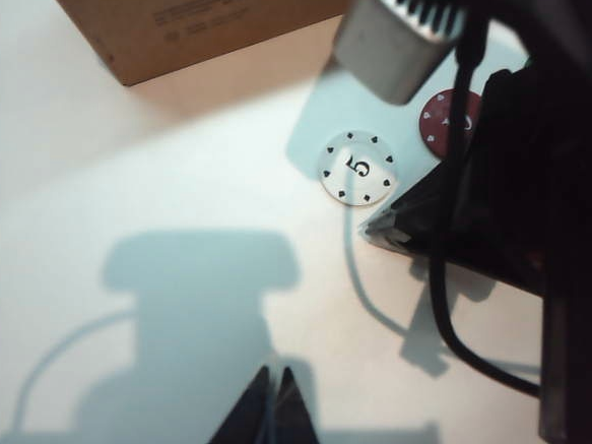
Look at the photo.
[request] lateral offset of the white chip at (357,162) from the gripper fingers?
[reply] 2.8 centimetres to the right
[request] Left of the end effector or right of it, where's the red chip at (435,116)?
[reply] right
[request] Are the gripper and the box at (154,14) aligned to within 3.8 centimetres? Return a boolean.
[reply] false
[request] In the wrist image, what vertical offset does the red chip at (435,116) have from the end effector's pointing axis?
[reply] 0.3 centimetres up
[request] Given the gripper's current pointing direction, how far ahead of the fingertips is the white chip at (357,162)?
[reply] 14.7 centimetres
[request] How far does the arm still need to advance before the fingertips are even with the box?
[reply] 14.8 centimetres
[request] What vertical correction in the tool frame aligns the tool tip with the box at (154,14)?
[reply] 5.3 centimetres up
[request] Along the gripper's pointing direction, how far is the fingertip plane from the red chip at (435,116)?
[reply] 16.4 centimetres
